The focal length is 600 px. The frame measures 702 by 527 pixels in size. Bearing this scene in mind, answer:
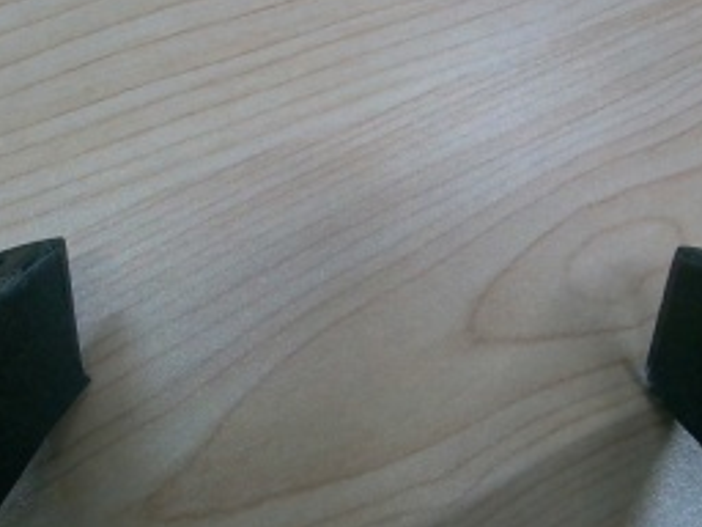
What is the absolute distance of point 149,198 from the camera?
106mm

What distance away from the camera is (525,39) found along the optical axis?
0.128 m

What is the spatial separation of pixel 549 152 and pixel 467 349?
0.143ft

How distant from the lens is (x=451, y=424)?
0.095 meters

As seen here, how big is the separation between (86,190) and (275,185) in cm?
3.5

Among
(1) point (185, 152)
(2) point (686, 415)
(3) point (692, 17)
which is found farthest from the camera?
(3) point (692, 17)

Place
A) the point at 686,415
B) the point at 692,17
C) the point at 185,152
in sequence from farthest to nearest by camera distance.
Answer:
the point at 692,17 > the point at 185,152 > the point at 686,415

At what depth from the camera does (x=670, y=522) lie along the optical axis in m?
0.092

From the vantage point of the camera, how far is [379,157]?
113mm

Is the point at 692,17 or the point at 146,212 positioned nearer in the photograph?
the point at 146,212

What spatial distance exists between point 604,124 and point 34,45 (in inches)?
4.62

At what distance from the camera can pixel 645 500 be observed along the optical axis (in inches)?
3.64

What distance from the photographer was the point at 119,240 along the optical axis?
0.102 m

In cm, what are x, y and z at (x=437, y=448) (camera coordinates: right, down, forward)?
(1.3, 2.8, 9.3)

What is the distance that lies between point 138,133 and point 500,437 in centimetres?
8.4

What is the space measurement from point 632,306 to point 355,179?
0.172 ft

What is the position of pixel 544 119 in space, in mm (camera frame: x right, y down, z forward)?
(38, -28, 120)

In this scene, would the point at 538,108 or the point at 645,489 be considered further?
the point at 538,108

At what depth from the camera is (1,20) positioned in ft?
0.393

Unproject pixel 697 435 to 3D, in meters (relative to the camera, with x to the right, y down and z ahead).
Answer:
(0.046, 0.023, 0.082)

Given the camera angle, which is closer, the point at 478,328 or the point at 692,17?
the point at 478,328

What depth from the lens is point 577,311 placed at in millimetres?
104

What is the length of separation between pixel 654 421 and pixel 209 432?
0.070 m
